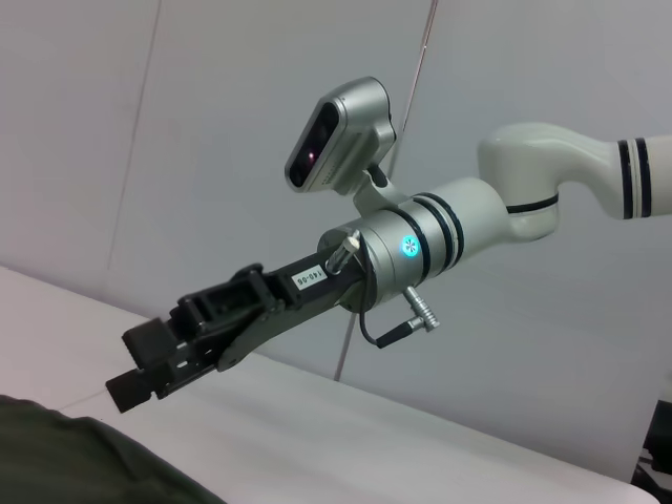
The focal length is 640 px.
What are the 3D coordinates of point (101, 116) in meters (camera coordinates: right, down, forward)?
(-0.327, -0.201, 0.927)

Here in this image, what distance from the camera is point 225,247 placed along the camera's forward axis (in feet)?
2.924

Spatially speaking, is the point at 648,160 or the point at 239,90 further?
the point at 239,90

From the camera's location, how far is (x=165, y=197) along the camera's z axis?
2.988ft

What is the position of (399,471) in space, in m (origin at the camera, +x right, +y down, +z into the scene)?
(0.069, 0.213, 0.632)

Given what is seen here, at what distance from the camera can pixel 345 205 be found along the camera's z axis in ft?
2.744

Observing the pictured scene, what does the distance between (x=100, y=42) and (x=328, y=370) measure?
1.850ft

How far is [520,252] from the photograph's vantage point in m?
0.786

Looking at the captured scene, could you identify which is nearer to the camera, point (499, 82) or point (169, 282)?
point (499, 82)

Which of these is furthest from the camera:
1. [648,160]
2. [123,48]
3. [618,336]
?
[123,48]

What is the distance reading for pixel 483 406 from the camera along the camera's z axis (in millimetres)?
811

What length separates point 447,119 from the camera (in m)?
0.796

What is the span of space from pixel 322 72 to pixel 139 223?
13.39 inches

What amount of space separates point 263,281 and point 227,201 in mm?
484

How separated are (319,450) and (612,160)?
0.378 metres

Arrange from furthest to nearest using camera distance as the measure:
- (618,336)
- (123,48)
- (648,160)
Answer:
(123,48), (618,336), (648,160)

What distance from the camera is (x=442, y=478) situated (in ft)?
2.106

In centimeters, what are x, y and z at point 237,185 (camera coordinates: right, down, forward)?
(-12.5, -9.7, 87.8)

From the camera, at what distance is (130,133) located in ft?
3.008

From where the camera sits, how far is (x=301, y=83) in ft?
2.765

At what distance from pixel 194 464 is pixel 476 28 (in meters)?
0.586

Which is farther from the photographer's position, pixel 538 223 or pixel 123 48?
pixel 123 48

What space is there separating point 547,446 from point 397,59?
0.516m
